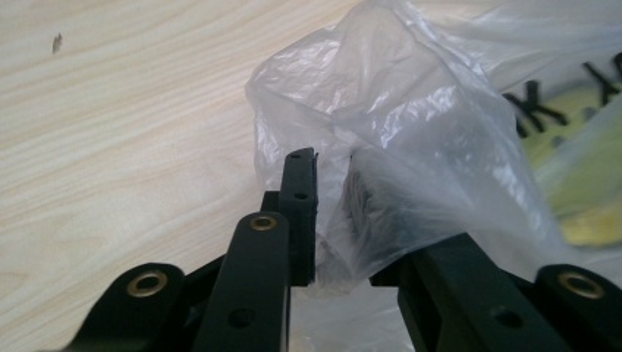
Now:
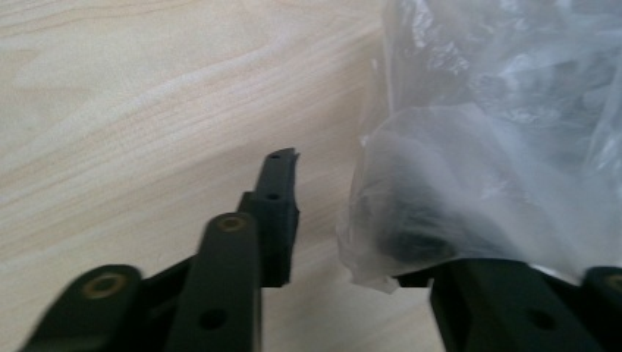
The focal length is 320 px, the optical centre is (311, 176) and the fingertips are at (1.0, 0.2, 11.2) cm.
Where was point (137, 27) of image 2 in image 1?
[140, 191]
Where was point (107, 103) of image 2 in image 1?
[116, 245]
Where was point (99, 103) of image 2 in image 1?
[110, 246]
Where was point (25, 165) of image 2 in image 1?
[56, 296]
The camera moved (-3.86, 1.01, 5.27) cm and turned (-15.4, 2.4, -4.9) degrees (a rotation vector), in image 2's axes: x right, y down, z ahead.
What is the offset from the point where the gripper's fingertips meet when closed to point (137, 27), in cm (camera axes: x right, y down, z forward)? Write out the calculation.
Same point in image 1: (140, 191)
Lens distortion: small
Corrected for the turn = (140, 191) rotated by (15.4, -2.4, 4.9) degrees = (120, 87)
Shift in y = 87 − 27 = 60 px
Pixels from centre = 87 − 176 = -89 px
Depth = (focal length × move down − pixels from centre × move ahead) ÷ shift = (320 × 1.01 − (-89) × 5.27) ÷ 60 = (323.2 − (-469.03)) ÷ 60 = 792.23 ÷ 60 = 13.2 cm
Right of the camera = (x − centre x) × depth ÷ focal length = (137 − 311) × 13.2 ÷ 320 = -7.2 cm
Down from the camera = (y − centre y) × depth ÷ focal length = (27 − 176) × 13.2 ÷ 320 = -6.1 cm
Offset = (right, down, depth) − fingertips = (-7.2, -6.1, 13.2) − (1.0, 0.2, 11.2) = (-8.2, -6.3, 2.0) cm
Between the fingers? no
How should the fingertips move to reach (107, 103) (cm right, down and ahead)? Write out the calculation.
Same point in image 1: (116, 245)
Lens distortion: small
Corrected for the turn = (116, 245) rotated by (15.4, -2.4, 4.9) degrees = (99, 141)
Shift in y = 141 − 103 = 38 px
Pixels from centre = 141 − 176 = -35 px
Depth = (focal length × move down − pixels from centre × move ahead) ÷ shift = (320 × 1.01 − (-35) × 5.27) ÷ 38 = (323.2 − (-184.45)) ÷ 38 = 507.65 ÷ 38 = 13.4 cm
Right of the camera = (x − centre x) × depth ÷ focal length = (107 − 311) × 13.4 ÷ 320 = -8.5 cm
Down from the camera = (y − centre y) × depth ÷ focal length = (103 − 176) × 13.4 ÷ 320 = -3.1 cm
Offset = (right, down, depth) − fingertips = (-8.5, -3.1, 13.4) − (1.0, 0.2, 11.2) = (-9.5, -3.3, 2.2) cm
Between the fingers? no
